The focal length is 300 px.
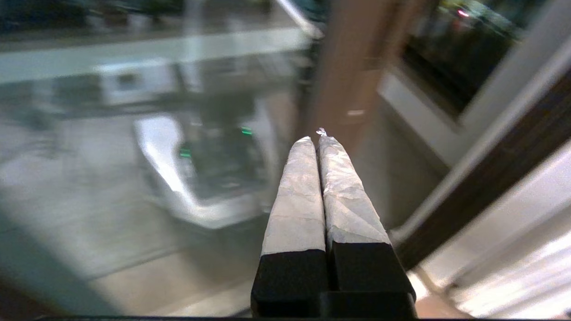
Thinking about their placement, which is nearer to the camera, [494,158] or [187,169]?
[494,158]

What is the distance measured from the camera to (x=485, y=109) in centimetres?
124.9

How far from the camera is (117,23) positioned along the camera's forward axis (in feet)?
5.166

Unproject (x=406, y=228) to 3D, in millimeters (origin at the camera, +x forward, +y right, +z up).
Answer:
(1150, 465, -261)

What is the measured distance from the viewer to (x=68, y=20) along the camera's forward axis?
1483mm

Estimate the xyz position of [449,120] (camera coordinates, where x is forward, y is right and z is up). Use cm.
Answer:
(142.0, 78.1, 19.2)

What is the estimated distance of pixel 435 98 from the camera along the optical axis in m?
1.485

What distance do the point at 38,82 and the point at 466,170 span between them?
1.942m

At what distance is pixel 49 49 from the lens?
4.741ft

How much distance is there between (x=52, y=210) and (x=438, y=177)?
5.762ft

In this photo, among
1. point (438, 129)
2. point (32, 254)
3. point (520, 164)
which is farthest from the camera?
point (438, 129)

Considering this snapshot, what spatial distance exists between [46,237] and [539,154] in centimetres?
157.6

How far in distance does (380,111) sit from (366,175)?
0.494 m

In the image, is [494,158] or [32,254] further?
[32,254]

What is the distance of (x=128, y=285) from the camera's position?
106.9cm

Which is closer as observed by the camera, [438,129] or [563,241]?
[563,241]

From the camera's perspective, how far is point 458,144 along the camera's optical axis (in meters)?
1.414

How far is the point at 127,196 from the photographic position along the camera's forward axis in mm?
1271

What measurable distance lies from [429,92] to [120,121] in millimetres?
1539

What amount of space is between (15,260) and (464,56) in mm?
2050

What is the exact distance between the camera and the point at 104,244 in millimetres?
1143

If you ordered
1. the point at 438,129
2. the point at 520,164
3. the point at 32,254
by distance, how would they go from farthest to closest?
1. the point at 438,129
2. the point at 32,254
3. the point at 520,164

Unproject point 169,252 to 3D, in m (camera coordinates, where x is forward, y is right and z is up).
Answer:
(1.161, -0.446, -0.354)
